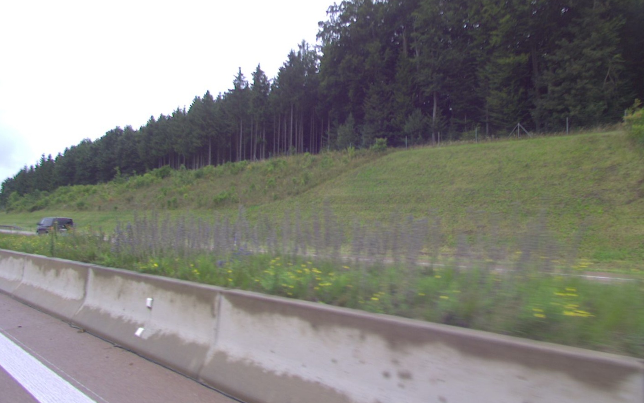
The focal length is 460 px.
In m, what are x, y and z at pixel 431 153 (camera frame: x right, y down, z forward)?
(12.27, -5.16, 50.39)

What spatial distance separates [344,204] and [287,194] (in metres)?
11.7

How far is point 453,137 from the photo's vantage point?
192 ft

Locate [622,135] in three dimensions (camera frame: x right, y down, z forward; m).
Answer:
(24.64, -5.28, 35.73)

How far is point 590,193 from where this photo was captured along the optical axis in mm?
28444

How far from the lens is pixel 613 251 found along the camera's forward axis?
21.6 m

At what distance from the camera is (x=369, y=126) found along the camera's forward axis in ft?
222

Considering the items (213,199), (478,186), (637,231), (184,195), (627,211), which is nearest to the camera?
(637,231)

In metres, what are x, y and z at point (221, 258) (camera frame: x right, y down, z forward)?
(-1.50, 0.83, 7.02)

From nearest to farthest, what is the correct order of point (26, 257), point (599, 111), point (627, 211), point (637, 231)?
point (26, 257) → point (637, 231) → point (627, 211) → point (599, 111)

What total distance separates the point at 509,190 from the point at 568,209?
6286 millimetres

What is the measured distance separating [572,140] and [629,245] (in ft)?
66.0

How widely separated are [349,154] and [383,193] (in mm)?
17594

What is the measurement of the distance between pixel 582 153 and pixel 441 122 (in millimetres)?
25156

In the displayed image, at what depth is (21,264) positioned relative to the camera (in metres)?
9.45

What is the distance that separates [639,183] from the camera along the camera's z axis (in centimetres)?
2749

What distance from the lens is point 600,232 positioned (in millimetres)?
23599

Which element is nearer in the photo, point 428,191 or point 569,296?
point 569,296

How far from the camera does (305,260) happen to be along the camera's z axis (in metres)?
6.17

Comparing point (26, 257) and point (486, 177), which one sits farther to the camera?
point (486, 177)

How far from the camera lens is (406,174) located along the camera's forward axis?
152 ft

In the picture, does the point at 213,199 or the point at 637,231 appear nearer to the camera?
the point at 637,231

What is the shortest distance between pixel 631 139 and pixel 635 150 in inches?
103
